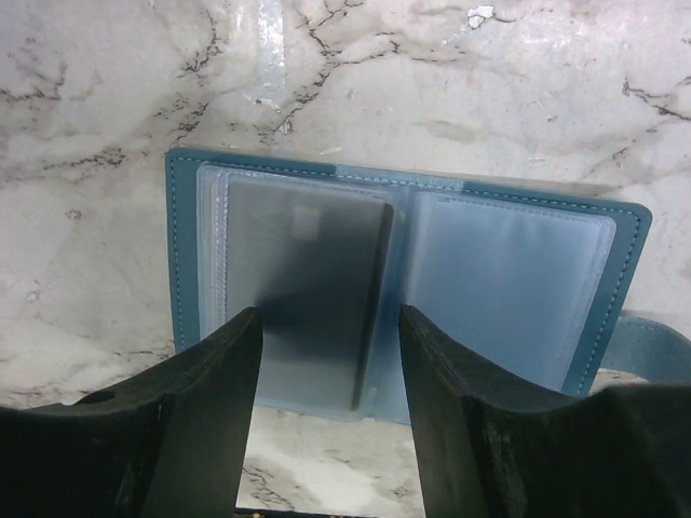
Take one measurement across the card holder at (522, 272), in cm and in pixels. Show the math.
True span ≈ 16.4 cm
Edge pixels: (171, 273), (614, 322)
Span in the image = √((614 - 171)² + (322 - 273)²) = 446 px
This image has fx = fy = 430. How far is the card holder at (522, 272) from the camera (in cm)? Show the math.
Depth = focal length × true span / span in the image = 430 × 16.4 / 446 = 15.8 cm
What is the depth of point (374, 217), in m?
0.141
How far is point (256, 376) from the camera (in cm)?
13.5
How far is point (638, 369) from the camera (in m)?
0.160
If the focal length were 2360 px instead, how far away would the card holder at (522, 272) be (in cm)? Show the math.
Depth = focal length × true span / span in the image = 2360 × 16.4 / 446 = 86.8 cm
